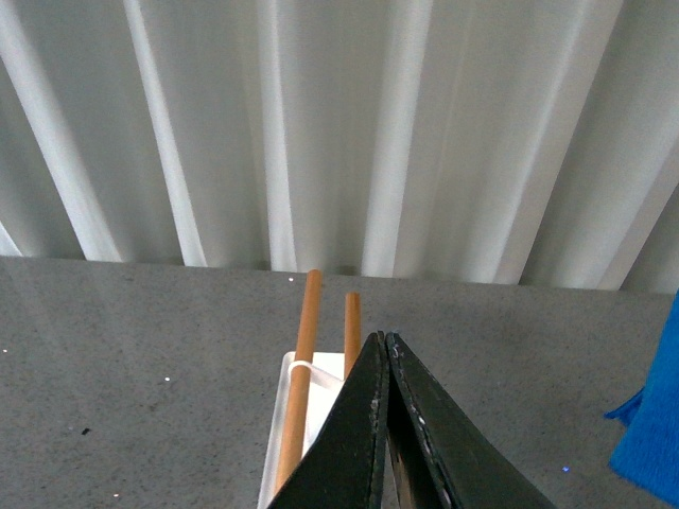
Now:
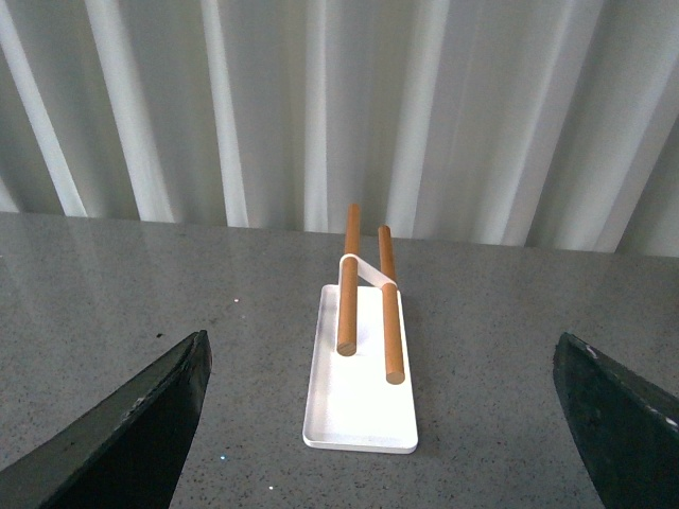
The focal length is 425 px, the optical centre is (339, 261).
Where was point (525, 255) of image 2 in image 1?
[520, 297]
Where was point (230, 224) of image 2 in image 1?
[187, 263]
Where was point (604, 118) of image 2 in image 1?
[614, 146]
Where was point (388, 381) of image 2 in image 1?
out of view
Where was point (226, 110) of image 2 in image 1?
[168, 143]
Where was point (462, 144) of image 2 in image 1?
[448, 175]
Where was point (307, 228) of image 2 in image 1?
[273, 267]
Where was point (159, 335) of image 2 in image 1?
[85, 431]
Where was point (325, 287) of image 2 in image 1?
[287, 355]
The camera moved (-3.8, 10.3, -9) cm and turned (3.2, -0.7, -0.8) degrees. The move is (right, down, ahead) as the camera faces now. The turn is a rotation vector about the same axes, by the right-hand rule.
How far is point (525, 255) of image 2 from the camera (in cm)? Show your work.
Match in image 1: (520, 297)
Lens distortion: small
Corrected for the turn = (520, 297) rotated by (-3.2, 0.7, 0.8) degrees = (527, 324)
Parallax in y = 324 - 255 = 69 px
Pixels from centre = 324 - 261 = 63 px
Depth = (focal length · move down - pixels from centre · move ahead) / parallax = (425 · 10.3 - 63 · (-9)) / 69 = (4377.5 - (-567)) / 69 = 4944.5 / 69 = 71.7 cm
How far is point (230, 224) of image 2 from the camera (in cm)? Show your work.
Match in image 1: (187, 263)
Lens distortion: small
Corrected for the turn = (187, 263) rotated by (-3.2, 0.7, 0.8) degrees = (192, 285)
Parallax in y = 285 - 224 = 61 px
Pixels from centre = 285 - 261 = 24 px
Depth = (focal length · move down - pixels from centre · move ahead) / parallax = (425 · 10.3 - 24 · (-9)) / 61 = (4377.5 - (-216)) / 61 = 4593.5 / 61 = 75.3 cm
